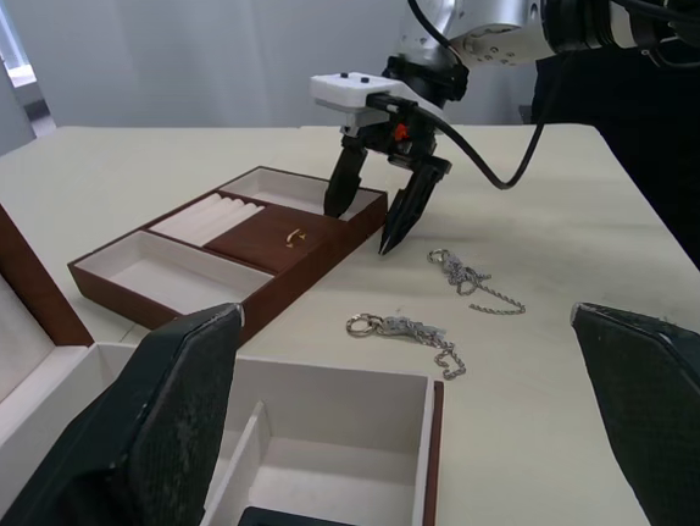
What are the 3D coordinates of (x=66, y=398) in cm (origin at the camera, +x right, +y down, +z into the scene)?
(-12.6, 6.0, 21.5)

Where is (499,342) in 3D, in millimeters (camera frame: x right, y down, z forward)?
(91, 48, 292)

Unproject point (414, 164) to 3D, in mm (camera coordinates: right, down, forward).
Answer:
(47, -73, 357)

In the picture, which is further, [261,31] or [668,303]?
[261,31]

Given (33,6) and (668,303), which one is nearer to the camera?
(668,303)

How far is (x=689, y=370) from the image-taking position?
66 mm

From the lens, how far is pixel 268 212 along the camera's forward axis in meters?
0.404

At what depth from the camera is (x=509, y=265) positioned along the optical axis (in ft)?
1.184

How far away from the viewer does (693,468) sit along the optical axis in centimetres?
6.4

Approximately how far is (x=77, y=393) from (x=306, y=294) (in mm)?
164

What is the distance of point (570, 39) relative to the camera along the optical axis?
0.316 meters

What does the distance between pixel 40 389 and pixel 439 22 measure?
12.78 inches

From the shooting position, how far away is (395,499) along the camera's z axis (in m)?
0.207

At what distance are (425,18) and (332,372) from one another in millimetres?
258

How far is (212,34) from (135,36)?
0.140 metres

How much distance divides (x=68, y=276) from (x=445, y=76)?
0.339 m

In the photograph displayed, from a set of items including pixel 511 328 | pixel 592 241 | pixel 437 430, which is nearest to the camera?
pixel 437 430

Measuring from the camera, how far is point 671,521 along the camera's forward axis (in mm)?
69

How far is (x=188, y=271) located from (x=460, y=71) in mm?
256

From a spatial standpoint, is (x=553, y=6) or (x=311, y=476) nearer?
(x=311, y=476)

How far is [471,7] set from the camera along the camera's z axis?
1.066 feet

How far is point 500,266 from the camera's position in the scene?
0.360 metres

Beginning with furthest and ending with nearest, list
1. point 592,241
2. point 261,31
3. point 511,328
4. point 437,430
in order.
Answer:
point 261,31, point 592,241, point 511,328, point 437,430
